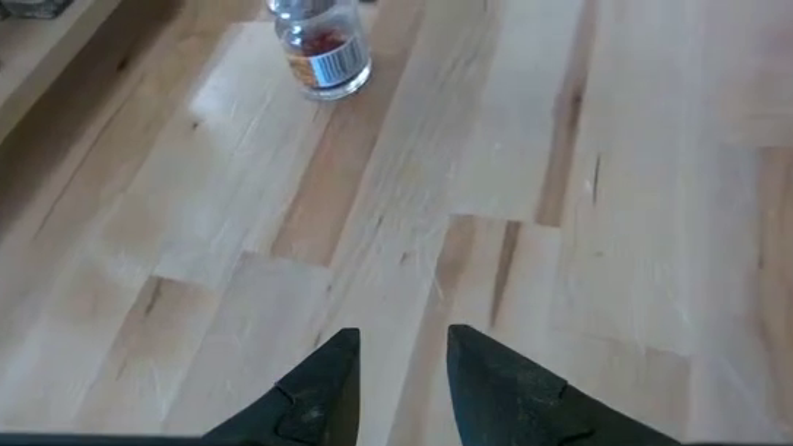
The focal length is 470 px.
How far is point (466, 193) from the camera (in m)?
0.20
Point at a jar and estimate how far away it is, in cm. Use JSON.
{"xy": [319, 28], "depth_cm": 21.8}
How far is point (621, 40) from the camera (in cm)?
21.8
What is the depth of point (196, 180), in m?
0.24
